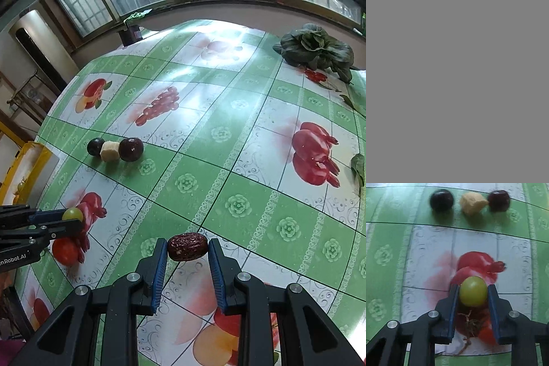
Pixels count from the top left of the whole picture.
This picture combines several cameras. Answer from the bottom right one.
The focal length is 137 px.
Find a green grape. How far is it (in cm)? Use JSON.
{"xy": [473, 294], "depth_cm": 10.9}
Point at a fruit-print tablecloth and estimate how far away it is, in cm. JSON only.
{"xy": [397, 249], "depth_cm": 12.9}
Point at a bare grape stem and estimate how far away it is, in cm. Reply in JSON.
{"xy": [468, 324], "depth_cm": 12.3}
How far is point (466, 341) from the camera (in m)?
0.118
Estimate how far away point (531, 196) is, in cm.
18.8
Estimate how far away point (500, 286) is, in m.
0.141
